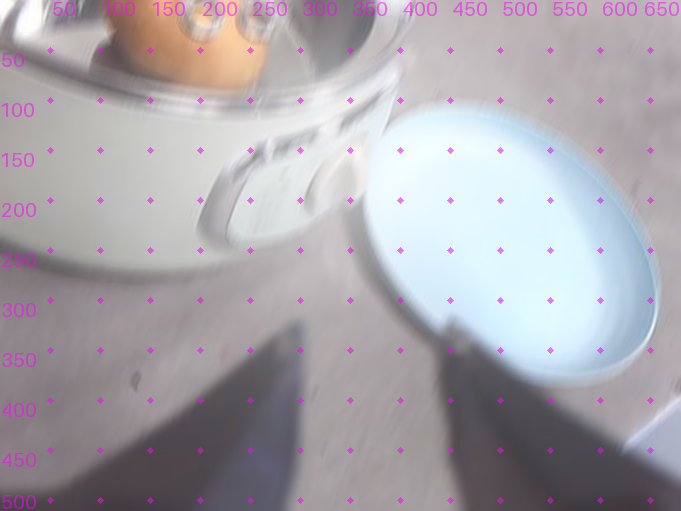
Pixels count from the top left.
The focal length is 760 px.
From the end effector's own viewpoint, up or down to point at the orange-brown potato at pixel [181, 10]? Up
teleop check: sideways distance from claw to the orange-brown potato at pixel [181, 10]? Left 89 millimeters
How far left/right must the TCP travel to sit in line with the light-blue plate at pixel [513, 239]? Right 89 millimeters
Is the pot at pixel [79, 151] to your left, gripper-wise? Yes
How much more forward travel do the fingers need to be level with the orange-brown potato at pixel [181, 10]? 247 millimeters
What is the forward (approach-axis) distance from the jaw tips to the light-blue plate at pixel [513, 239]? 324 millimeters
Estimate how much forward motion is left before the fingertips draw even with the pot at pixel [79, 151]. 157 millimeters
